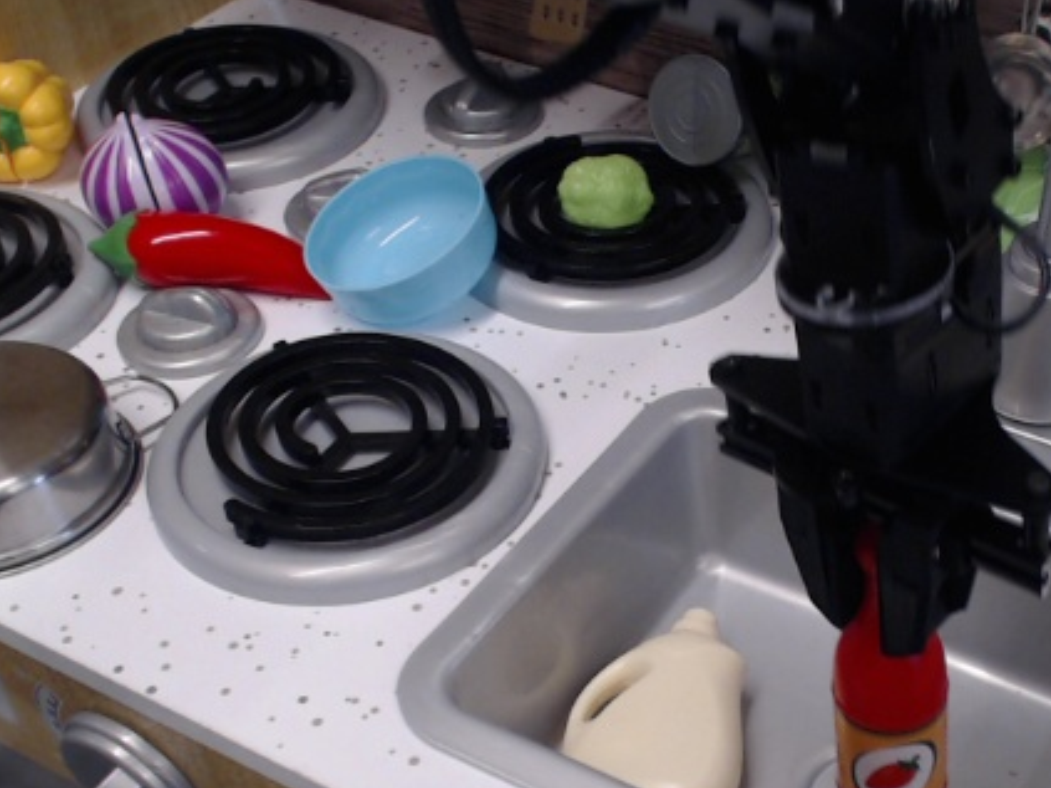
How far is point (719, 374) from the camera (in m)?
0.39
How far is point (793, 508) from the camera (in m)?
0.39
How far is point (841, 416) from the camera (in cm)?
35.5
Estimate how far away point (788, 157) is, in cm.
31.1
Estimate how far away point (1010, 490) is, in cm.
34.4
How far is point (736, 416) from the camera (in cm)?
39.9
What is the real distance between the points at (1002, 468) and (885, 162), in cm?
8.2
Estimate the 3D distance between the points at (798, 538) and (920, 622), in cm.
3.9
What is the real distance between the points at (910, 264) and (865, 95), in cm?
3.7
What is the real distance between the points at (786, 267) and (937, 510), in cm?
6.9
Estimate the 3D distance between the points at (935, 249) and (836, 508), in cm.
8.3
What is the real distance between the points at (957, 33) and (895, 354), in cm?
7.1
